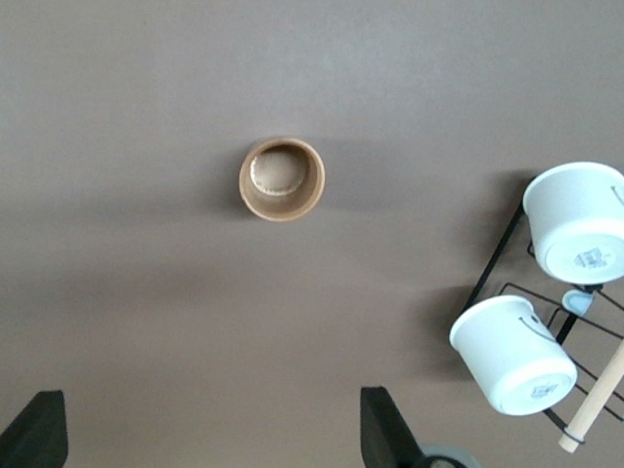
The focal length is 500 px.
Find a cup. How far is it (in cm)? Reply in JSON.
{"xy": [523, 371], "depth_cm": 46.6}
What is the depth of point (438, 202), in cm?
60.0
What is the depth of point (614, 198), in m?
0.46
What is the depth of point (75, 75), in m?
0.58
